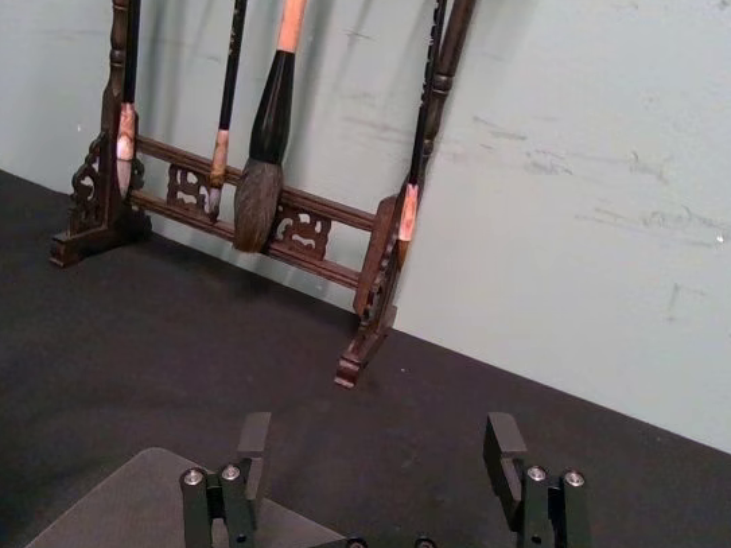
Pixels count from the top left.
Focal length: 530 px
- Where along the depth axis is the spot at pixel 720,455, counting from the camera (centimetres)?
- About 37.6 cm
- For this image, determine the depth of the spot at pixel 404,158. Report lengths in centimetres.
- About 39.9 cm
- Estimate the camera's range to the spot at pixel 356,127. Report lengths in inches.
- About 15.9 in
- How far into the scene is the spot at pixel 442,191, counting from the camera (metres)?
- About 0.396 m
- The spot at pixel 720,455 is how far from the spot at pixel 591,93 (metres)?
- About 0.267 m
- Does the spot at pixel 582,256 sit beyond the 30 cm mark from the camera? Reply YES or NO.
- YES
